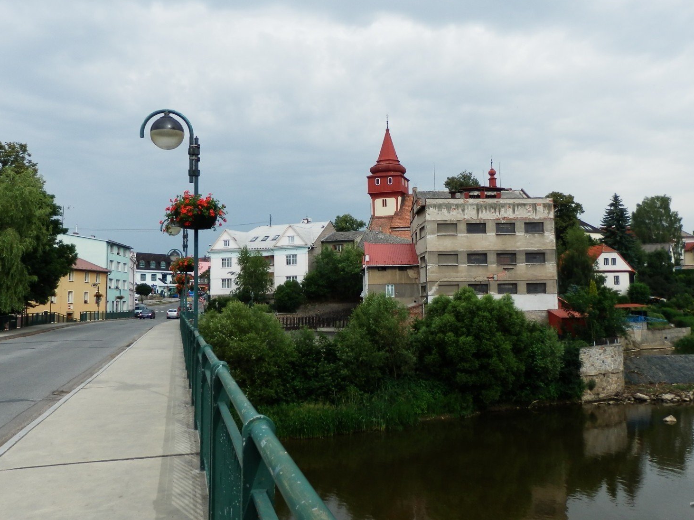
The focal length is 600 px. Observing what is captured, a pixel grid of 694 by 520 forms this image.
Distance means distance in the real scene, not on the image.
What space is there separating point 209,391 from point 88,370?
11.4 meters

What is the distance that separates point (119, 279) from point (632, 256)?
201 ft

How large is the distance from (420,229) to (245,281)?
756 inches

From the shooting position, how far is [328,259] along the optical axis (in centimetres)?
5512

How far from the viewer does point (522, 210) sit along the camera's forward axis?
44367mm

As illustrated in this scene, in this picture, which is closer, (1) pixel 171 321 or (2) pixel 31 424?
(2) pixel 31 424

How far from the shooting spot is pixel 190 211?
13.9 m

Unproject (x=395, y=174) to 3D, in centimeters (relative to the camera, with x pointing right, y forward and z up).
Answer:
(597, 7309, 1047)

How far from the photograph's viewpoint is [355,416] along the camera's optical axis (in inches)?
1095

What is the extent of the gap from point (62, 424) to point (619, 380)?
35.2 metres

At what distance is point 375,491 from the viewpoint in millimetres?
20676

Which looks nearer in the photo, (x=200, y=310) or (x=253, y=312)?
(x=253, y=312)

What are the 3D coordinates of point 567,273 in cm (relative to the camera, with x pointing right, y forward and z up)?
(2038, 5401, -127)

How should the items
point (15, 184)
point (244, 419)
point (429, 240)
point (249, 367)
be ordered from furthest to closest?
1. point (429, 240)
2. point (15, 184)
3. point (249, 367)
4. point (244, 419)

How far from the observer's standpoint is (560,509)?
1951 centimetres

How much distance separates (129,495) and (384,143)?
73.6 metres

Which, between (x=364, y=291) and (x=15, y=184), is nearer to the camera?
(x=15, y=184)

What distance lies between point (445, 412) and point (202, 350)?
26.3 m

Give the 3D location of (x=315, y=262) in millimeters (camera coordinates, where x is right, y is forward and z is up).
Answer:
(-2888, 57688, -229)

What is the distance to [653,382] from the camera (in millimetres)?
38807

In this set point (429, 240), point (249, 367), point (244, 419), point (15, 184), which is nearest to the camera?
point (244, 419)

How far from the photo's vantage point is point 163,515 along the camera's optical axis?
15.2ft

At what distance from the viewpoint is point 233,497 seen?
9.80ft
